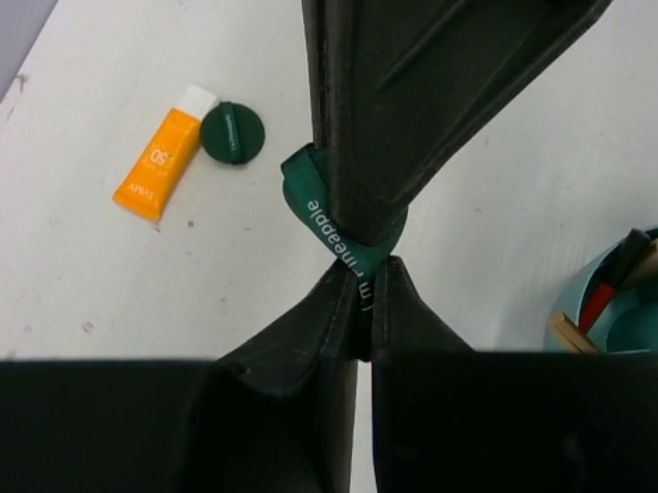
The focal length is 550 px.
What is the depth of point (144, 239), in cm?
43.5
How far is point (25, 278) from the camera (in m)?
0.425
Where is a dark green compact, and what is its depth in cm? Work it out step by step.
Position in the image: (232, 133)
Endpoints: (205, 120), (260, 147)
Size in pixels = sqrt((260 - 205)**2 + (147 - 120)**2) = 61 px
Actual size ~ 5.0 cm
Distance from the camera = focal length * actual size / size in pixels = 550 * 5.0 / 61 = 45.1 cm
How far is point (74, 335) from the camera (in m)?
0.411
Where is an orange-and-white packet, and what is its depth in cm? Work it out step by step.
Position in the image: (144, 192)
Endpoints: (133, 212), (201, 88)
Size in pixels = sqrt((201 - 133)**2 + (212 - 88)**2) = 141 px
Actual size ~ 11.6 cm
Distance from the camera = focal length * actual size / size in pixels = 550 * 11.6 / 141 = 45.2 cm
